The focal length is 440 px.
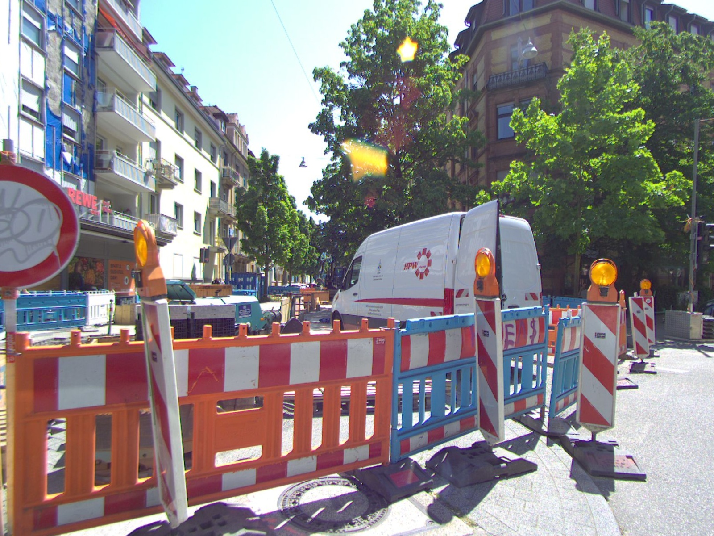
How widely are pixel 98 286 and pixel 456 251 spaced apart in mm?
5569

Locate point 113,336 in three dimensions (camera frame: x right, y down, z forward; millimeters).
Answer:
(-6721, 1812, 11901)

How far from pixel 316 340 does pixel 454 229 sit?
542 centimetres

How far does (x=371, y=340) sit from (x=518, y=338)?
7158mm

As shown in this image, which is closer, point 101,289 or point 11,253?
point 11,253

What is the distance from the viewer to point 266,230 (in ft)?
119

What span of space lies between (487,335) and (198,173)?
3676 centimetres

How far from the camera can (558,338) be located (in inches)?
179

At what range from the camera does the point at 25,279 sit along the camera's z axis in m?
2.06

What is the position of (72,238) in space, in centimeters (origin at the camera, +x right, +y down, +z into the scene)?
(-142, -14, 216)

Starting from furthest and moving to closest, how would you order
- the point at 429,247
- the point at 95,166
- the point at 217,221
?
the point at 217,221 → the point at 95,166 → the point at 429,247

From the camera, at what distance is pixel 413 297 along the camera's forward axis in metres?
7.91

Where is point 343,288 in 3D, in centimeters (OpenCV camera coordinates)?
(-35, 49, 1098)

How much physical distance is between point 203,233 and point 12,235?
39.0 metres

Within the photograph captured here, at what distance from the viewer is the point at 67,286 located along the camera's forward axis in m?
2.15

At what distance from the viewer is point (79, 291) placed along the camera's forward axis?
7.55 ft

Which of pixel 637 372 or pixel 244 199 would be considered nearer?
pixel 637 372

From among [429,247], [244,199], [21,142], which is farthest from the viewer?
[244,199]

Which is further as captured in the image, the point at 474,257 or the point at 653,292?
the point at 653,292

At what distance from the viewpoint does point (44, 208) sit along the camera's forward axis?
210 centimetres

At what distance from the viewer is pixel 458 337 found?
148 inches

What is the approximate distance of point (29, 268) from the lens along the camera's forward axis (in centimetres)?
207

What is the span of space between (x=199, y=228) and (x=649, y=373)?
115 feet
